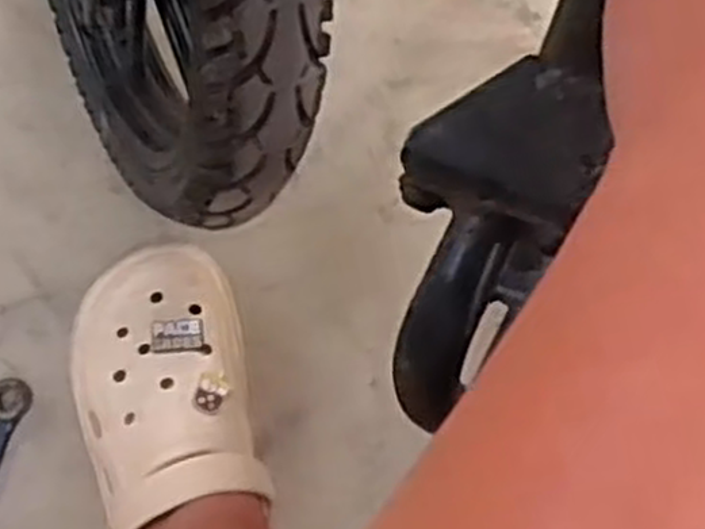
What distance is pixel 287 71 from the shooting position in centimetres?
43.1

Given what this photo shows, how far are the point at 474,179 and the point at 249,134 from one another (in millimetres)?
198

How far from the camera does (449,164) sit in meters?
0.275

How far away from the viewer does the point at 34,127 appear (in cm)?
71.7

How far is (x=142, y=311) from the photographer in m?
0.669

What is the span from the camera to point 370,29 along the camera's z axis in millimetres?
764

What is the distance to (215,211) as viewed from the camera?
1.692ft

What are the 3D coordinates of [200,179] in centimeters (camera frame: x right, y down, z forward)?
(-7.6, -4.2, 49.5)

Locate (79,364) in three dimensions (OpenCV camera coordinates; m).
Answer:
(-0.188, 0.068, 0.684)

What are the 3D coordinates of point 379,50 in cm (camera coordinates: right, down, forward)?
(1.7, -16.1, 76.6)

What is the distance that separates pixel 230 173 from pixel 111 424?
0.253 meters

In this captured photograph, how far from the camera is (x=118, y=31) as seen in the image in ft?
2.100

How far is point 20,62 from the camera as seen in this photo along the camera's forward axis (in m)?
0.716

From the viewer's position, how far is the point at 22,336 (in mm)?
712
